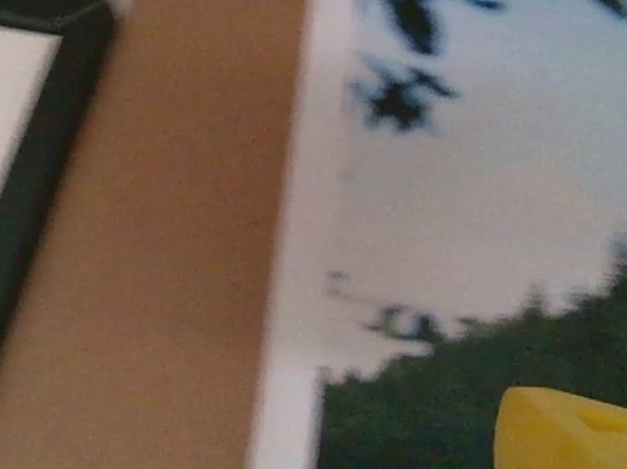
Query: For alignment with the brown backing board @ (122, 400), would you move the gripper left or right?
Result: Looks like left.
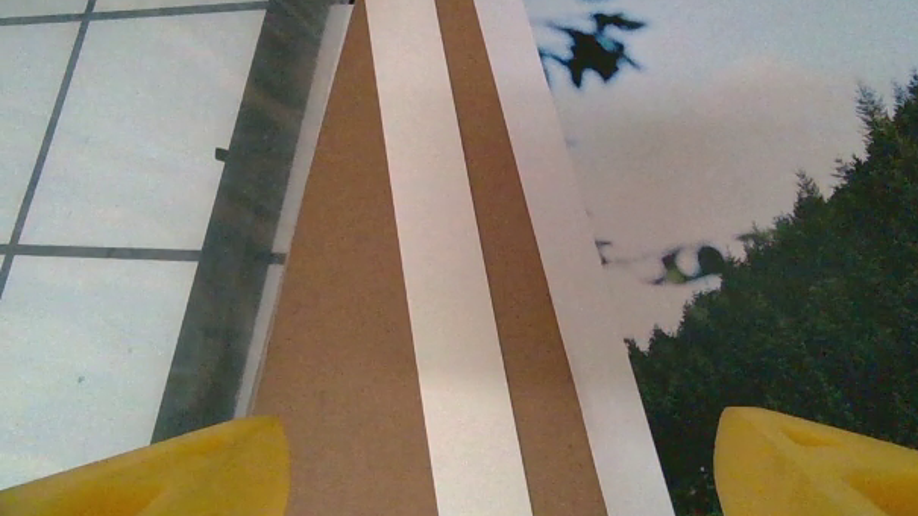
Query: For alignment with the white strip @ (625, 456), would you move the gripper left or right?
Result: Looks like right.
